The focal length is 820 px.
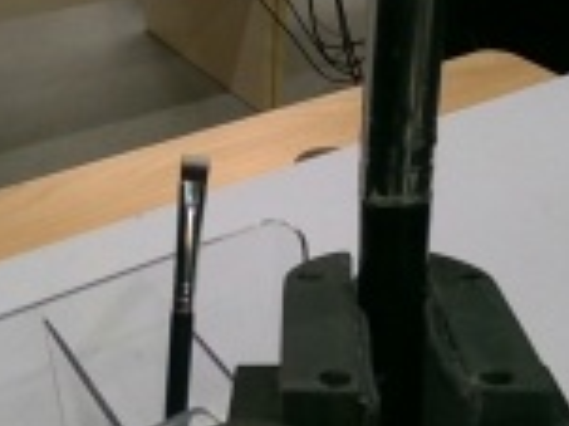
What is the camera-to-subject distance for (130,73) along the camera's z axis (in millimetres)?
2011

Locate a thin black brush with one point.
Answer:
[397, 107]

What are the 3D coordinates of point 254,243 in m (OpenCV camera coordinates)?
(-0.010, 0.010, 0.270)

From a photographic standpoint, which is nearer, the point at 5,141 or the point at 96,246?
the point at 96,246

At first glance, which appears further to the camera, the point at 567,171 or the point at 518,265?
the point at 567,171

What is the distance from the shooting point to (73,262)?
413mm

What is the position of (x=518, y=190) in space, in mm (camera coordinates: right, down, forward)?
(139, -13, 486)

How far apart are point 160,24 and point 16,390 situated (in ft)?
6.61

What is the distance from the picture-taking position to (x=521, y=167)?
509 mm

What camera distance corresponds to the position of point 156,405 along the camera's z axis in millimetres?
265

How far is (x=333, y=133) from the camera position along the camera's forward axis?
0.58 metres

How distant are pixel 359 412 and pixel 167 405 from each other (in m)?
0.19

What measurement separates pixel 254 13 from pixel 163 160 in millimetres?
1303

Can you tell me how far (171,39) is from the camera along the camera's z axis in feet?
7.03

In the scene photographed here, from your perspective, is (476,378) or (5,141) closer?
(476,378)

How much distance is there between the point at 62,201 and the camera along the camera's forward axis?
1.618ft

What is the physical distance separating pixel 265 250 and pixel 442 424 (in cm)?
19.0

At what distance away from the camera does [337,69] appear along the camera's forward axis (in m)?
1.95
